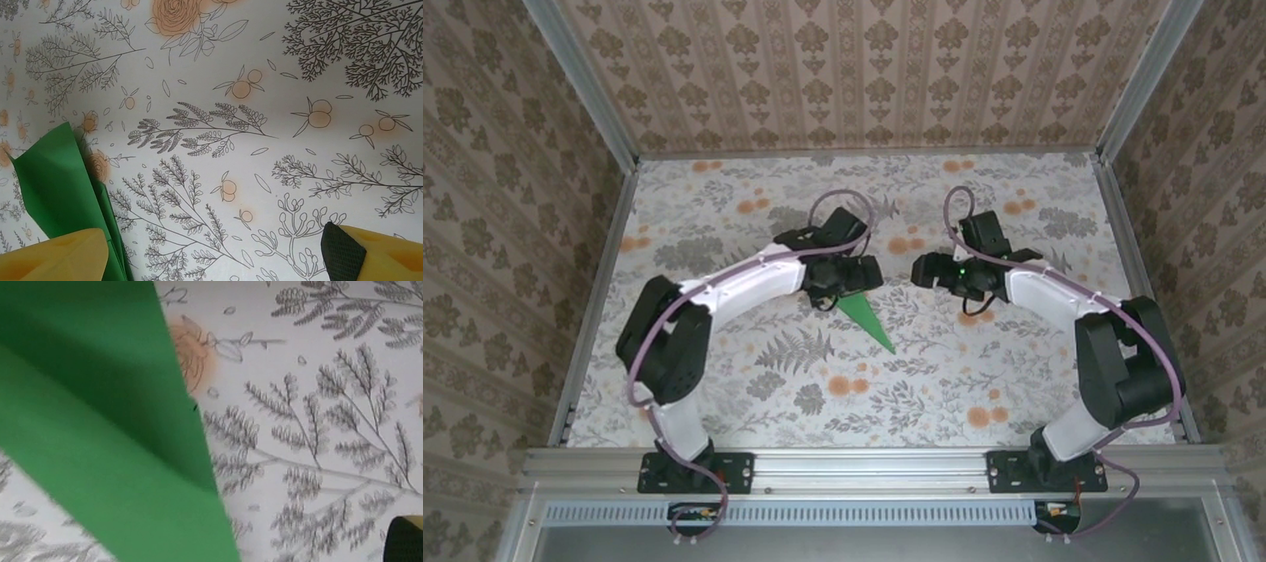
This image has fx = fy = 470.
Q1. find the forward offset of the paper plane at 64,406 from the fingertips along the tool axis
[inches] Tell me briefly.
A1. 2.4 inches or so.

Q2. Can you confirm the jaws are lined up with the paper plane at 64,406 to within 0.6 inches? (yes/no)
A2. no

